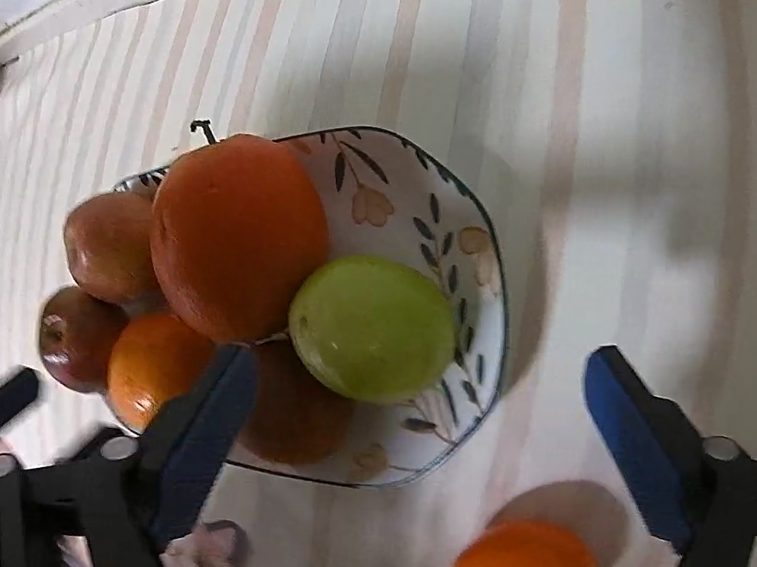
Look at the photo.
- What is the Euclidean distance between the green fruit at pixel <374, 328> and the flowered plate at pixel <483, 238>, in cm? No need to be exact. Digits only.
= 5
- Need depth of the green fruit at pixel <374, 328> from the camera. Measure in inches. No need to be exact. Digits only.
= 6
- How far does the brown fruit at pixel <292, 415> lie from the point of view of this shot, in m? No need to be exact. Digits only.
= 0.17
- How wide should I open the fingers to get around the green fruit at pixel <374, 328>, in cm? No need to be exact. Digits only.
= 6
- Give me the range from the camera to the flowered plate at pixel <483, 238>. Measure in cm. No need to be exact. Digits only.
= 18
